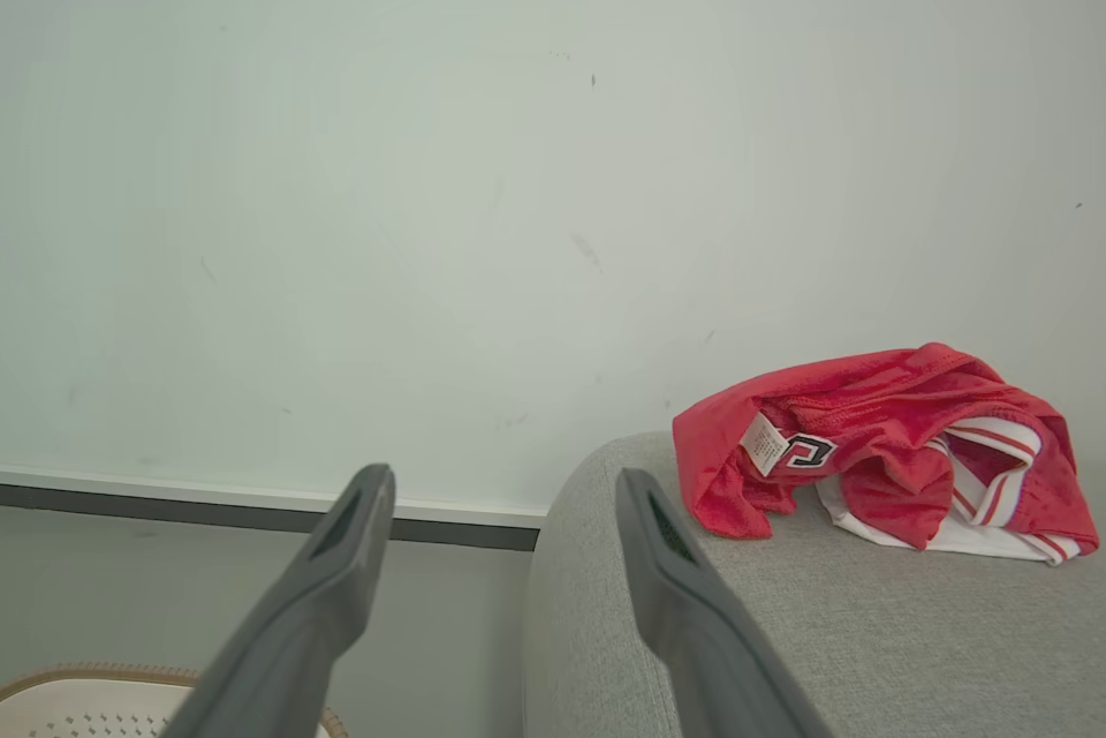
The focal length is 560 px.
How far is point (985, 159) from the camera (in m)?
0.559
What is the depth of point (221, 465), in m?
0.773
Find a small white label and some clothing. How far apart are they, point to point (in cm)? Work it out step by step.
Small white label: pixel (766, 444), depth ≈ 31.8 cm
Clothing: pixel (940, 446), depth ≈ 30.5 cm
Gap in the image plane ≈ 9.4 cm
Depth gap = 31.8 - 30.5 = 1.3 cm
Straight-line distance = √(gap in the image plane² + depth gap²) = √(9.4² + 1.3²) = 9.5 cm
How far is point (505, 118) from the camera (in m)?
0.558
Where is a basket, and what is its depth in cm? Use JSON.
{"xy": [95, 706], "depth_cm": 45.2}
